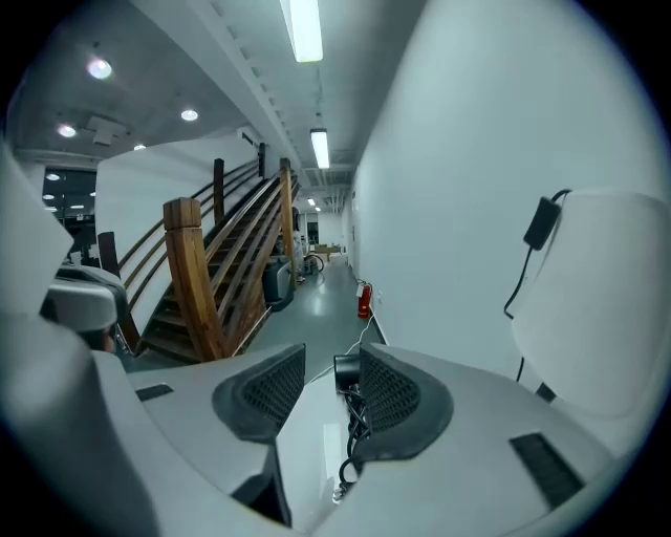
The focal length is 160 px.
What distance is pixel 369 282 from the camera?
6.667ft

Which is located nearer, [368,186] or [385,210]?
[385,210]

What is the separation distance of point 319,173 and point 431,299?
10.778ft

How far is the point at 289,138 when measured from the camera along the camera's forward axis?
1947mm

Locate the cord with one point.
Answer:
[356,419]

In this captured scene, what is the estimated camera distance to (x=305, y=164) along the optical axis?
9.206 feet

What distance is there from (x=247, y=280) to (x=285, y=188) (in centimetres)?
162.2

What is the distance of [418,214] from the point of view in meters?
0.746

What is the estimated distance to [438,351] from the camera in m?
0.573

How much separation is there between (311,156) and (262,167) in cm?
208.9

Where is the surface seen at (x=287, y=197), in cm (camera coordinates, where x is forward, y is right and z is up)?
(234.6, -76.1, 110.5)

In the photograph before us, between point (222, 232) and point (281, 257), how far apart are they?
118.6cm

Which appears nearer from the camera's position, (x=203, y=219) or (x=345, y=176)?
(x=203, y=219)

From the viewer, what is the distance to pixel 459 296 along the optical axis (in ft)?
1.563

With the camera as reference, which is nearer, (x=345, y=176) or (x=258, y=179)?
(x=345, y=176)

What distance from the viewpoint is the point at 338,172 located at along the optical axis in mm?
3045

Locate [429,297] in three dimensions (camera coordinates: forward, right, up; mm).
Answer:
(684, 453, -149)

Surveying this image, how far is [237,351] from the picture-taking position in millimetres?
1172
